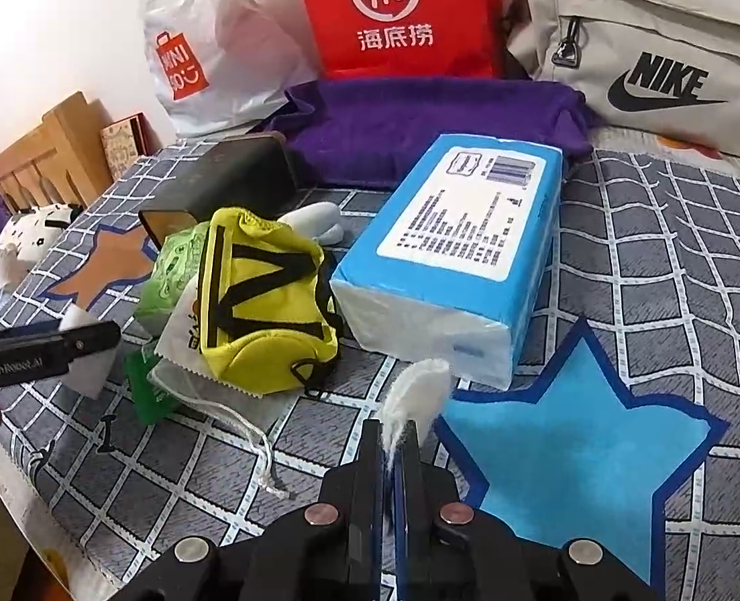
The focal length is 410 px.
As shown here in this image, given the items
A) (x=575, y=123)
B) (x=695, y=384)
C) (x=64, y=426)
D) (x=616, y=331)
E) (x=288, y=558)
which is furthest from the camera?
(x=575, y=123)

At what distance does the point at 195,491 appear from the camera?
0.615 feet

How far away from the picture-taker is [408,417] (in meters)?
0.12

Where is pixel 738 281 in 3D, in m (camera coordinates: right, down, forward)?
(0.249, -0.018, 0.197)

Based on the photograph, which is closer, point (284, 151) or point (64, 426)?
point (64, 426)

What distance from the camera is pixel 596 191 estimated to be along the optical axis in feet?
0.96

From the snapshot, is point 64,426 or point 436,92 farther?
point 436,92

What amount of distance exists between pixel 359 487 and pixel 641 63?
1.524ft

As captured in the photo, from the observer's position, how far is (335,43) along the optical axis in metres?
0.46

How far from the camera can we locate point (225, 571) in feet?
0.21

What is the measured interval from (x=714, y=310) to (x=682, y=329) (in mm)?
37

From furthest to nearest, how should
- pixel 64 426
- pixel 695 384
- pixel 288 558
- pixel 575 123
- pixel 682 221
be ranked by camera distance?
pixel 575 123 > pixel 682 221 > pixel 64 426 > pixel 695 384 > pixel 288 558

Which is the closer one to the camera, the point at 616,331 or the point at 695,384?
the point at 695,384

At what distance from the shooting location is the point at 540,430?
0.17 m

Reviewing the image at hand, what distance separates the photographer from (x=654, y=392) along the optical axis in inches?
6.49

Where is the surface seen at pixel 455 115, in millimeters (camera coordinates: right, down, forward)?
(93, -206, 419)

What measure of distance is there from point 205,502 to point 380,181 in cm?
26.7

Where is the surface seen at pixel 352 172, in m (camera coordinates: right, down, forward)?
(-0.015, -0.108, 0.336)

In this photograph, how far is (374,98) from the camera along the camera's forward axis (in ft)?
1.56

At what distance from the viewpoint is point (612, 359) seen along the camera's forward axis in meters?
0.19

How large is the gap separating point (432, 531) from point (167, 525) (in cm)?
17.0

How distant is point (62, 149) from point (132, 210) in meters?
0.68

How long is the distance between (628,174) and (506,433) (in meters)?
0.26
